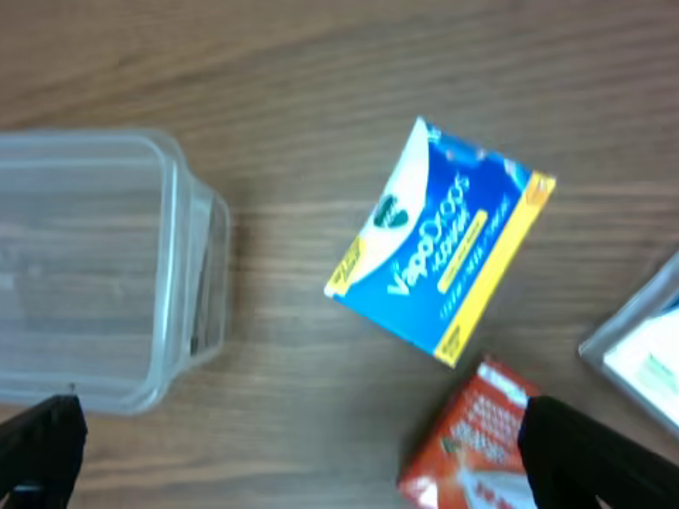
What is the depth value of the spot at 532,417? Around 4 in.
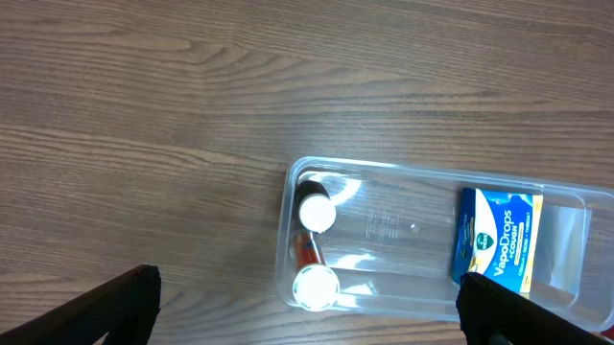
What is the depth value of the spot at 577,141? Around 15 in.
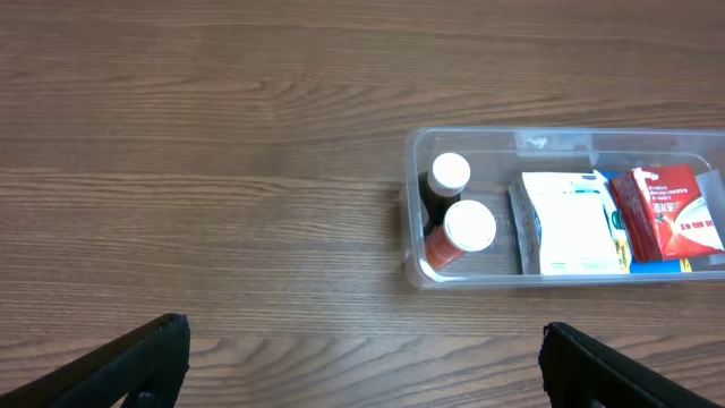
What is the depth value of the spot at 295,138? Around 16 in.
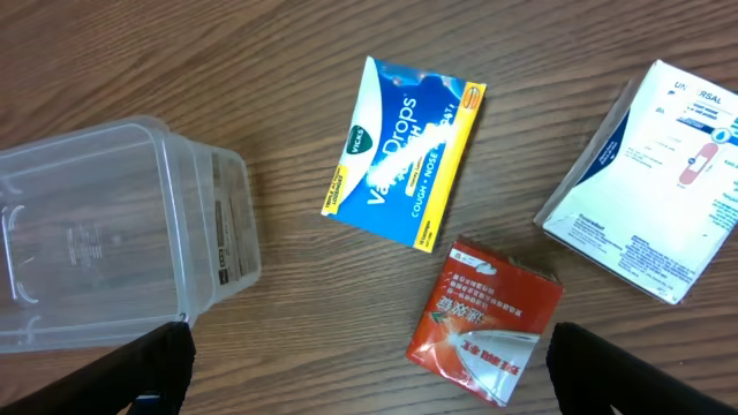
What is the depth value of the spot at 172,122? Around 13 in.
